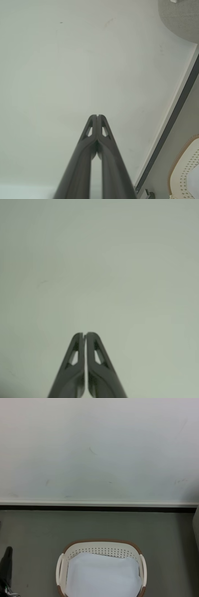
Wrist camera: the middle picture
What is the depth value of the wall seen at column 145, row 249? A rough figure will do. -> Approx. 59 cm.
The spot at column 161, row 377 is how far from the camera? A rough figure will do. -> Approx. 77 cm.
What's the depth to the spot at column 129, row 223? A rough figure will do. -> Approx. 56 cm.
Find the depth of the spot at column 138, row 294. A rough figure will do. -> Approx. 64 cm.
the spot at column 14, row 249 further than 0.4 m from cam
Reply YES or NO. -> YES.
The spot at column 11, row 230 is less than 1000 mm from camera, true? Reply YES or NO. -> YES.
